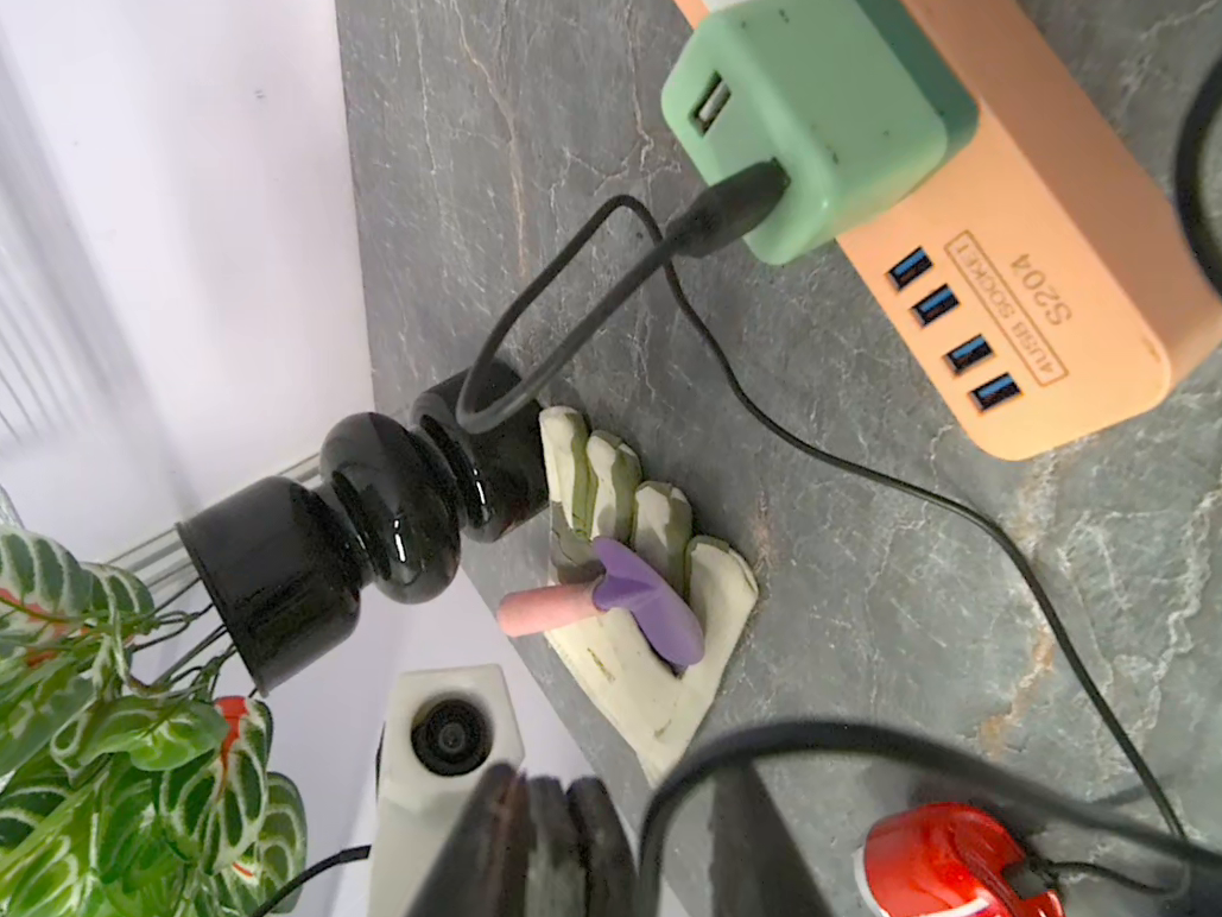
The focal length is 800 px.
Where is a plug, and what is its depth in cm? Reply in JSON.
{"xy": [815, 82], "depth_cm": 13.6}
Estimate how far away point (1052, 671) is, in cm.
23.3
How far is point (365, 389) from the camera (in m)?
0.770
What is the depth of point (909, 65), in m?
0.146
